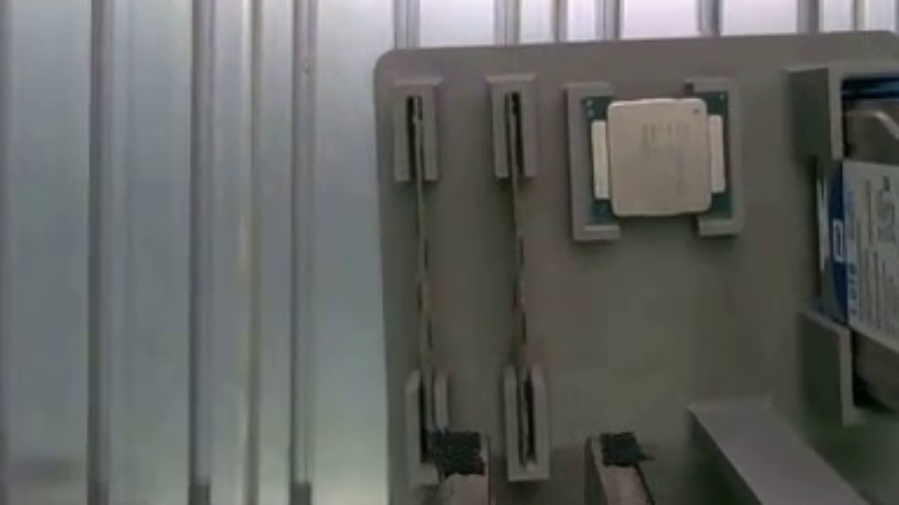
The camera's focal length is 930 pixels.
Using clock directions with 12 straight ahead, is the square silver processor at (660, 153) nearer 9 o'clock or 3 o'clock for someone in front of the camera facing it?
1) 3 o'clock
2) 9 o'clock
2)

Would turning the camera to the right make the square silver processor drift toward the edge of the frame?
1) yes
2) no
2)

